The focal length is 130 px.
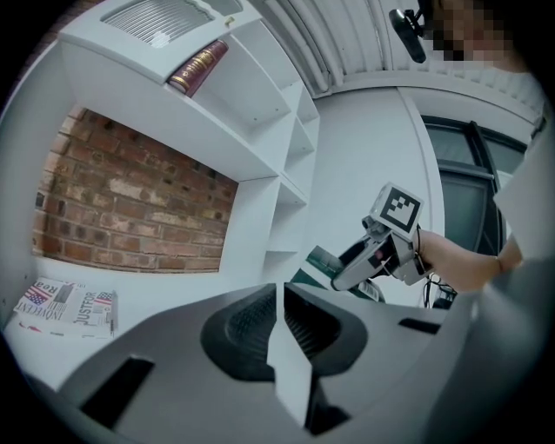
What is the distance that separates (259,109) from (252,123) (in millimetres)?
99

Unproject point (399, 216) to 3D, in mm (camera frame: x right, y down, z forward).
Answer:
(169, -7, 143)

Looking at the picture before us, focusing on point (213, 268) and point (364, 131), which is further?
point (364, 131)

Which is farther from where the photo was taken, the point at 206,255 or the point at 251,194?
the point at 206,255

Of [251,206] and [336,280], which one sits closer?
[336,280]

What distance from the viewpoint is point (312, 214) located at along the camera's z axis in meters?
1.000

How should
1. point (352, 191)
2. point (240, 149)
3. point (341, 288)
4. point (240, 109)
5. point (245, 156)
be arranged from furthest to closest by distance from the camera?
1. point (352, 191)
2. point (240, 109)
3. point (245, 156)
4. point (240, 149)
5. point (341, 288)

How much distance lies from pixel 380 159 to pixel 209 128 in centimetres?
112.0

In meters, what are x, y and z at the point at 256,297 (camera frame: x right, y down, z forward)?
(-0.014, 0.051, 0.080)

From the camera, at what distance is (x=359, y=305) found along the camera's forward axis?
0.062m

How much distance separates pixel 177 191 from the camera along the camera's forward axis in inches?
16.99

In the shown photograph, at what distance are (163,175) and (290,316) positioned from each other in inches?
22.65

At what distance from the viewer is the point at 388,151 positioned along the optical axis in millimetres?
764

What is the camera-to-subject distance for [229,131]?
265 millimetres

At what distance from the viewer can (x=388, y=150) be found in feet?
2.505

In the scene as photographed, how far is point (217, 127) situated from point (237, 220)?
34.8cm

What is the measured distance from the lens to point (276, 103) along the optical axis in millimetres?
440

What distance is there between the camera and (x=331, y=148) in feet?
3.348

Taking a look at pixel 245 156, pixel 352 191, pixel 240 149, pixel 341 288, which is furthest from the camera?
pixel 352 191

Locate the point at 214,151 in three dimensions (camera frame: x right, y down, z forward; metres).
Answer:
(-0.192, -0.215, 0.349)

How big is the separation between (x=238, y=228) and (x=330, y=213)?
2.273 feet

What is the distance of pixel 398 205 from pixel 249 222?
0.437 meters

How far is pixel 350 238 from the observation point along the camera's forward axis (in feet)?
2.700
